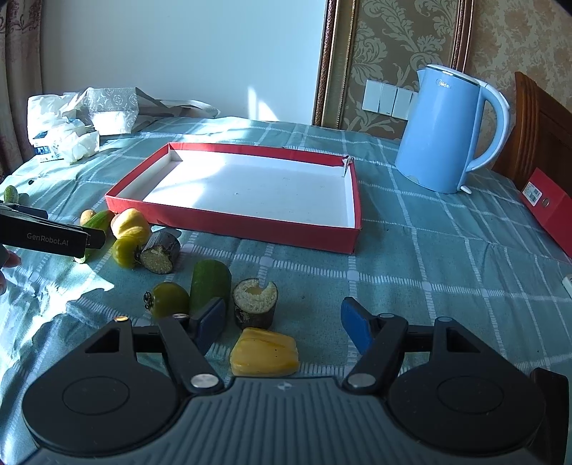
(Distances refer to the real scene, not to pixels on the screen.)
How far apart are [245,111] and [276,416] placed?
2.880ft

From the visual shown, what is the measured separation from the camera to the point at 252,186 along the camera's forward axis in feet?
1.24

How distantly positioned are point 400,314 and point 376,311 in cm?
2.5

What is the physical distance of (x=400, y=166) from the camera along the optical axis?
0.48 metres

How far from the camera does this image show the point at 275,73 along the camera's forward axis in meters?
0.69

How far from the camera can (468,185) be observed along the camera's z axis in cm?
48.6

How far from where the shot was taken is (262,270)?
26.5 cm

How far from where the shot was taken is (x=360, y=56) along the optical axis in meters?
0.56

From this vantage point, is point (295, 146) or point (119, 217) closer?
point (119, 217)

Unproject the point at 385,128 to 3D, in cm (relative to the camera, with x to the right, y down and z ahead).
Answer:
(29.2, -31.3, 68.1)

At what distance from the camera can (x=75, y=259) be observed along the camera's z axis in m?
0.24

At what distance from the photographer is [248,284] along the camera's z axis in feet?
0.69

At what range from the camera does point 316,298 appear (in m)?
0.24

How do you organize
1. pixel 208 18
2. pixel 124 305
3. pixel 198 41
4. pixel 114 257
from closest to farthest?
pixel 124 305 < pixel 114 257 < pixel 208 18 < pixel 198 41

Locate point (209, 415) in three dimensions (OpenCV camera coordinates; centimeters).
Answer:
(-1.5, 3.6, 4.4)

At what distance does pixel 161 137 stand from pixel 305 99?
1.439ft

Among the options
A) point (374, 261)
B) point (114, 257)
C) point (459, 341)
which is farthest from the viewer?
point (374, 261)

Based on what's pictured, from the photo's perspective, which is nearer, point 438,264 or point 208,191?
point 438,264

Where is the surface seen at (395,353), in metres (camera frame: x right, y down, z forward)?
(0.032, 0.033, 0.067)

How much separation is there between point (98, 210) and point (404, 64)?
0.77m

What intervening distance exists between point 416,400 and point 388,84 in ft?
2.48

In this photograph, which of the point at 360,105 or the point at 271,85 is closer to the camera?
the point at 360,105

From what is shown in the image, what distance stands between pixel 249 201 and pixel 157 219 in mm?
122
